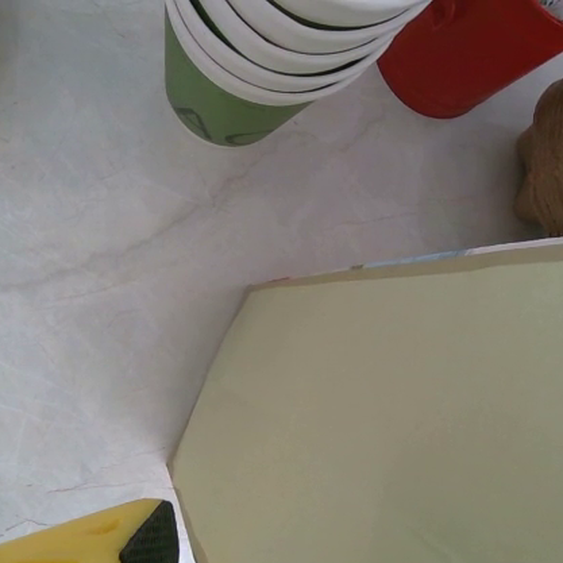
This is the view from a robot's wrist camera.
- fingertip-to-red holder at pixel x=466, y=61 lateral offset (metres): 0.083 to the right
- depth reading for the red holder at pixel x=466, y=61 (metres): 0.280
